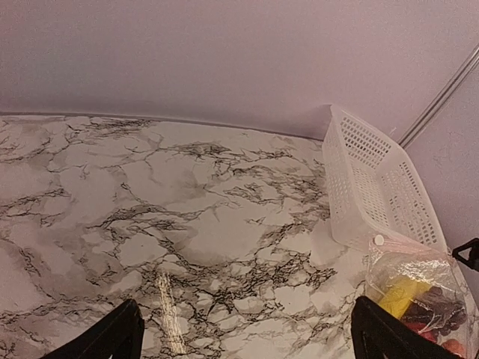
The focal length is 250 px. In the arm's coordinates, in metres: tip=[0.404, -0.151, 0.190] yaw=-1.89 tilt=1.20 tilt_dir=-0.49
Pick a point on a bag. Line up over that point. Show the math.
Bag: at (412, 298)
Where the gripper would land: (176, 346)
Error right in the picture ≈ 0.342 m
Error up in the picture ≈ 0.049 m
Picture right, in the arm's axes = (cos(yaw), sin(yaw)) = (cos(-1.89), sin(-1.89)) = (-0.314, -0.949)
Picture up, in the arm's axes = (-sin(yaw), cos(yaw)) = (0.949, -0.314)
Move = error right · picture right + error up · picture up = 0.342 · (-0.314, -0.949) + 0.049 · (0.949, -0.314) = (-0.061, -0.340) m
Target = tip + move = (0.404, -0.151) + (-0.061, -0.340) = (0.343, -0.491) m
Length of the move = √((-0.061)² + (-0.340)²) = 0.345 m
Already lined up (within 0.02 m)? 0.345 ≥ 0.02, so no
